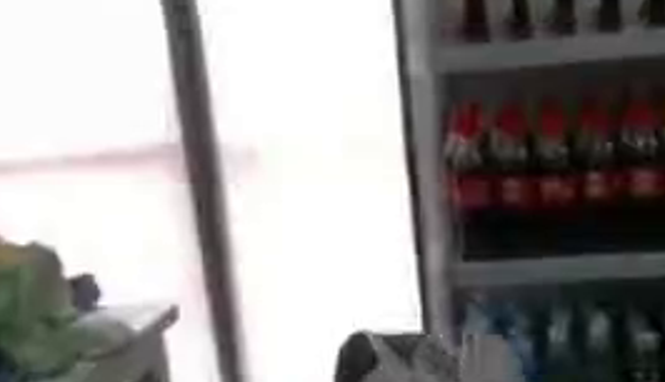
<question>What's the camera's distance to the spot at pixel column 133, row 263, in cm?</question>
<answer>Close to 227.1 centimeters.</answer>
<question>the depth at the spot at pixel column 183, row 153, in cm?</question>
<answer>214.8 centimeters.</answer>
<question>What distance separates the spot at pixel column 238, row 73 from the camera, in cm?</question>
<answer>Approximately 209.5 centimeters.</answer>
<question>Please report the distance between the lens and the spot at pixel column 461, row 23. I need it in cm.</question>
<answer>Around 137.4 centimeters.</answer>
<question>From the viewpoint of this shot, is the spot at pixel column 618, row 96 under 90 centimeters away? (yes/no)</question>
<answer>No.</answer>
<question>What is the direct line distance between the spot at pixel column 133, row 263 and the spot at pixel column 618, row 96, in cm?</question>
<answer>Somewhere around 136.2 centimeters.</answer>
